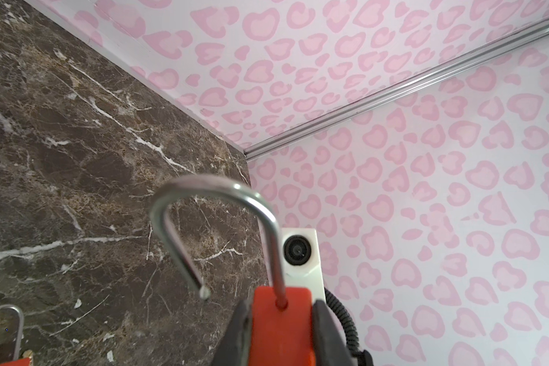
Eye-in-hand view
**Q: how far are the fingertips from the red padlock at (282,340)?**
Looks like 1.6 cm.

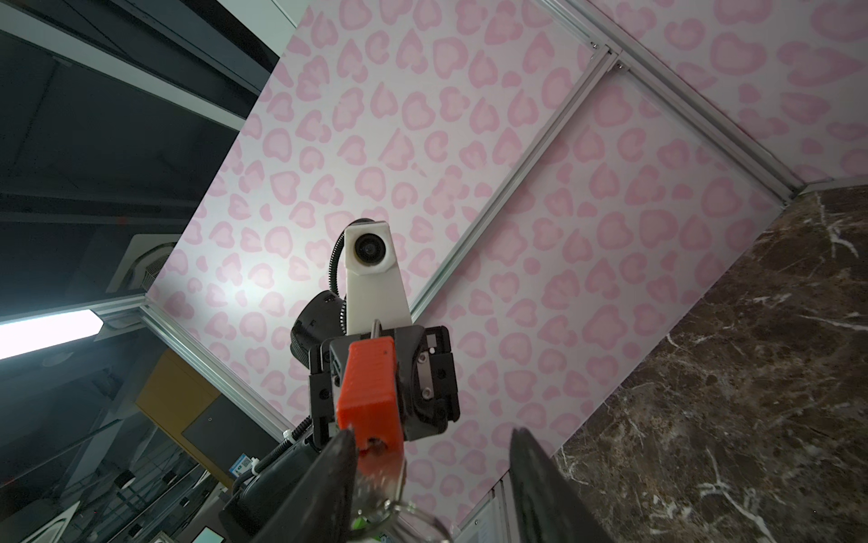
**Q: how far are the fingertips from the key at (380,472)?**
Looks like 2.5 cm.

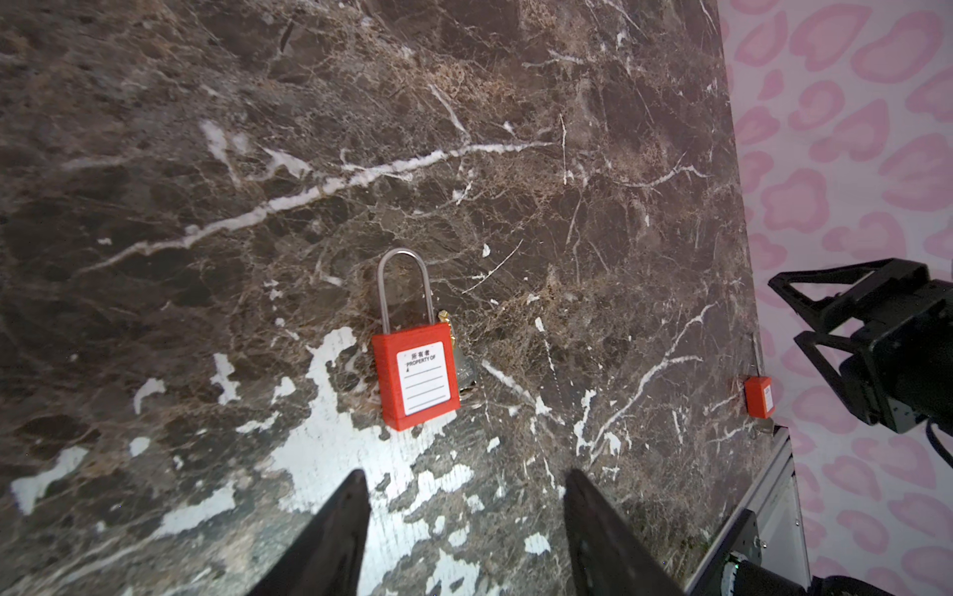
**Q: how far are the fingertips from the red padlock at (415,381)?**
Looks like 8.1 cm.

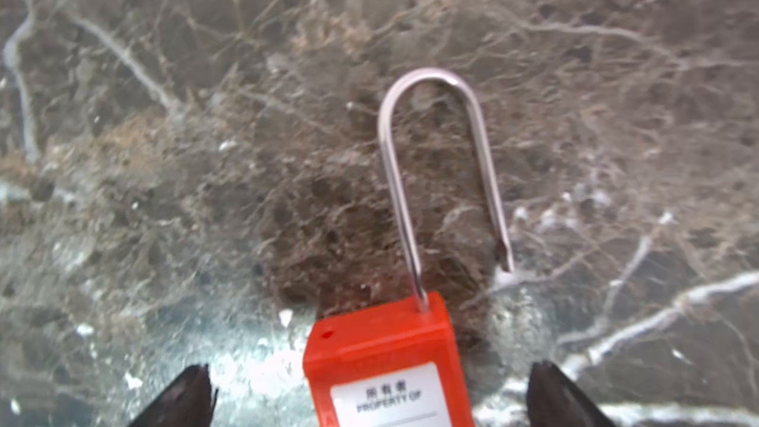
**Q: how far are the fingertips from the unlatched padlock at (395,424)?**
Looks like 1.5 cm.

